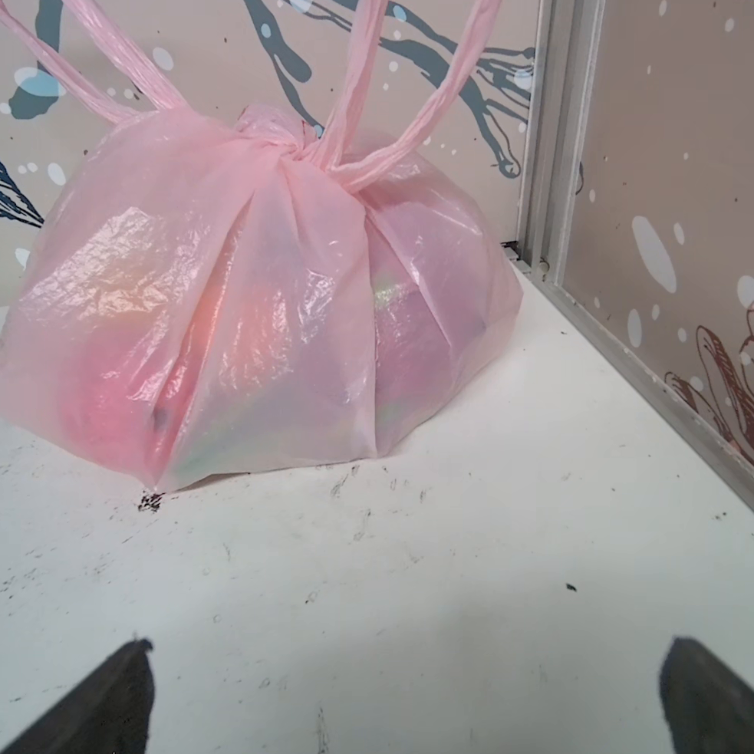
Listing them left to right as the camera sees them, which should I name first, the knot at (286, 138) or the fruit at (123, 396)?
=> The fruit
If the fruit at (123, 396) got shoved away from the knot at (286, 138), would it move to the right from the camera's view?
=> No
